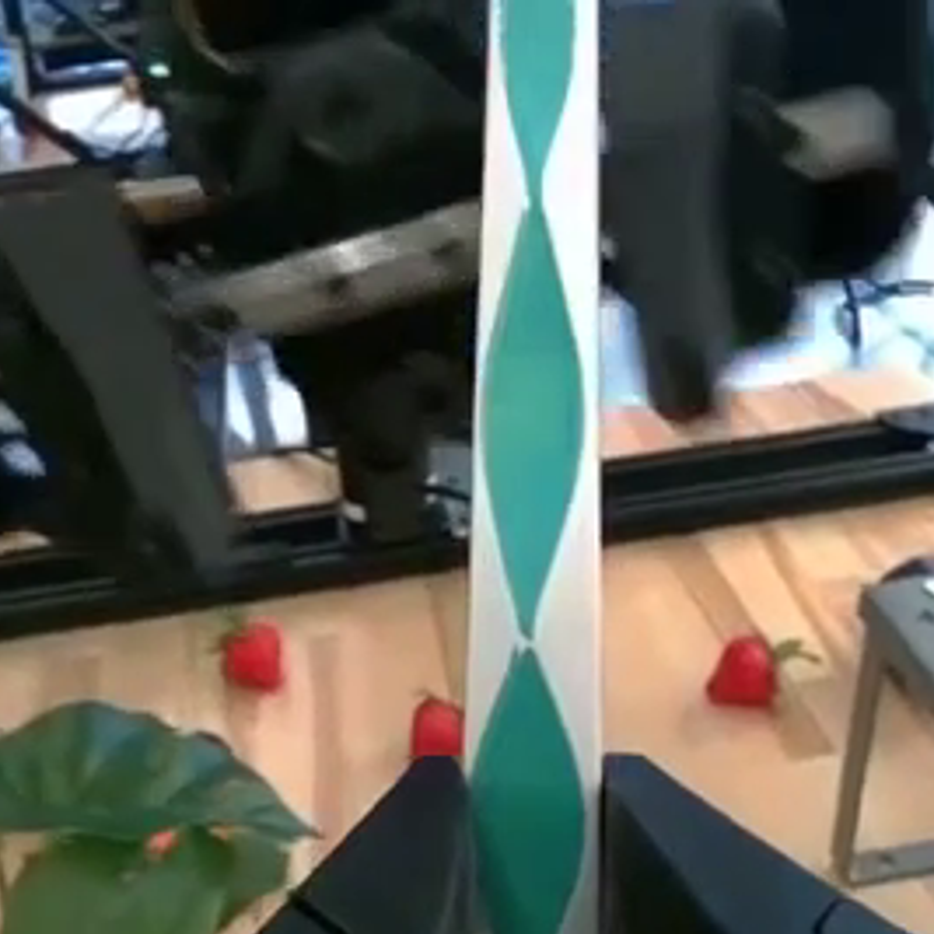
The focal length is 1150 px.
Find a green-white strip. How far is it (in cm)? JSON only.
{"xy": [533, 596], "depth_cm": 10.1}
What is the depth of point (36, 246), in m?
0.168
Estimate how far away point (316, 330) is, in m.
0.200
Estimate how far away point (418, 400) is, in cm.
21.7
